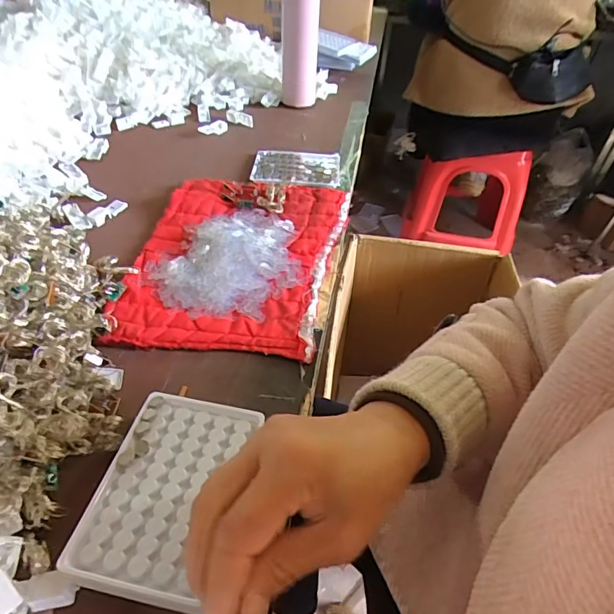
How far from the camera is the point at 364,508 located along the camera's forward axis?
210mm

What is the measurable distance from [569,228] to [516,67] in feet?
2.820

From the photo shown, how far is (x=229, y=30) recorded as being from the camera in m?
0.979

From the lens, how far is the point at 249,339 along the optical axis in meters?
0.434

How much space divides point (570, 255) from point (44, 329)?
186.5cm

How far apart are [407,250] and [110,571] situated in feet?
2.592

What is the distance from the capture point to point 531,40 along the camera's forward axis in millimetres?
1164

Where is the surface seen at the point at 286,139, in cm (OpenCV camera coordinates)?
(-3.7, -29.7, 79.8)

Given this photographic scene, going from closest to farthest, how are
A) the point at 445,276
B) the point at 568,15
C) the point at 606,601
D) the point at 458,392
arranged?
the point at 606,601 → the point at 458,392 → the point at 445,276 → the point at 568,15

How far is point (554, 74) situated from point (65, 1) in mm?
1135

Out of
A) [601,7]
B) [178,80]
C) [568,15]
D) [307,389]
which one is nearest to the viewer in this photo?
[307,389]

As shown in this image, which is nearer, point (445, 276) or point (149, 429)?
point (149, 429)

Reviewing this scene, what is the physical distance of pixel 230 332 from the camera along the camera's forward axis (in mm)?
439

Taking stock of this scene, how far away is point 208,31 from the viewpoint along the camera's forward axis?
955 millimetres

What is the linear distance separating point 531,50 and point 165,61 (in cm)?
95.2

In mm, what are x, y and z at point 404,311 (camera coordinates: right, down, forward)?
(219, 11, 1005)

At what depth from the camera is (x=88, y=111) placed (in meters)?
0.777

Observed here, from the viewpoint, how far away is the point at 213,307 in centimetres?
46.1

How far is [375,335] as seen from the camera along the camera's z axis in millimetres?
1031

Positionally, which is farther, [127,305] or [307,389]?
[127,305]

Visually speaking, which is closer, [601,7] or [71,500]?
[71,500]

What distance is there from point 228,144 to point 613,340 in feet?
2.359

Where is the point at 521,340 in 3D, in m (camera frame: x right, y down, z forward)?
(0.152, 0.024, 0.318)
